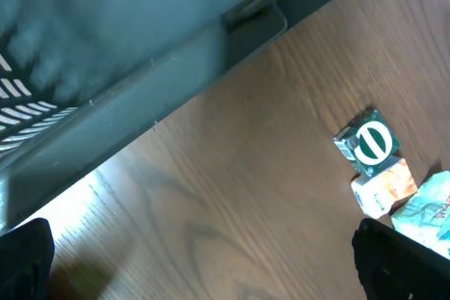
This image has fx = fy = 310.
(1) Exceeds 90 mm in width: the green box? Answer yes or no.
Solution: No
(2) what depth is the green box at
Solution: Roughly 398 mm
